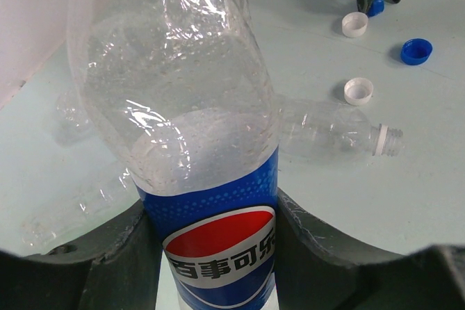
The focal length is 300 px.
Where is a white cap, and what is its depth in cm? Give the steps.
Pixel: (354, 23)
Edges: (342, 25), (367, 25)
Size in the image = 367 − 342 = 25 px
Actual size ≈ 3.1 cm
Distance = focal length × actual size ÷ size in the image = 300 × 3.1 ÷ 25 = 37.2 cm
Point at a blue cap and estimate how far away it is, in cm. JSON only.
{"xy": [418, 49], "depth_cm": 35.2}
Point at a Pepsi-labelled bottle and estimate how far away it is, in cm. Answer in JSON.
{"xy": [204, 201], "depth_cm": 9.2}
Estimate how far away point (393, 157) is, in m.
0.32
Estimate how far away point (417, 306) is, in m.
0.04
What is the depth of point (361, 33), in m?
0.38
